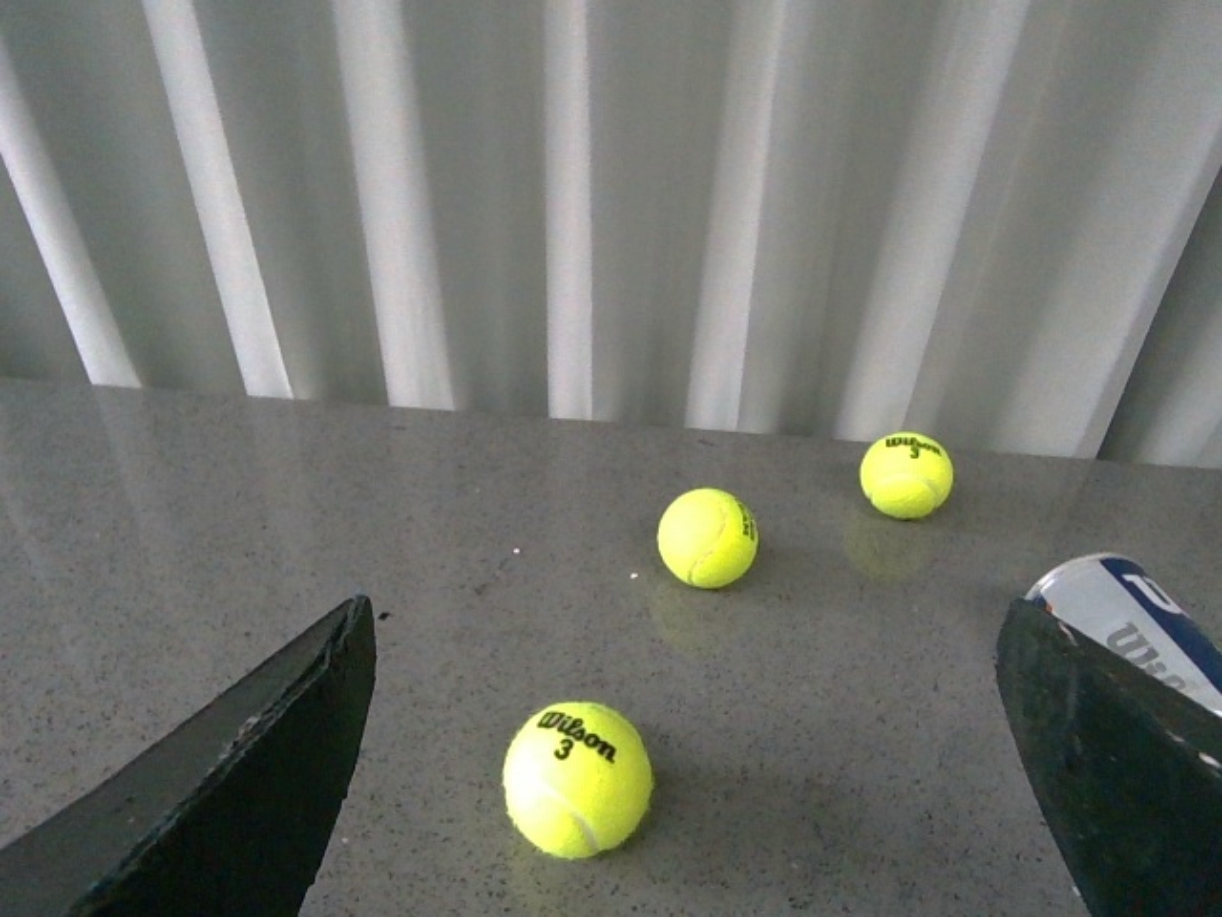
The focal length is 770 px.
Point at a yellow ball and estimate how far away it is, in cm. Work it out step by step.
Location: (579, 774)
Edge pixels: (566, 704), (589, 855)
Size in the image = √((589 − 566)² + (855 − 704)²) = 153 px
True size ≈ 6.3 cm
Depth = focal length × true size / size in the image = 770 × 6.3 / 153 = 31.7 cm
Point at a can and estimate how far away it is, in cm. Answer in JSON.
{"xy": [1100, 593], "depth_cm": 35.9}
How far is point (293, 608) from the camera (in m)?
0.485
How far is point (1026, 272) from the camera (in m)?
0.622
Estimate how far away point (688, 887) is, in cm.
34.1
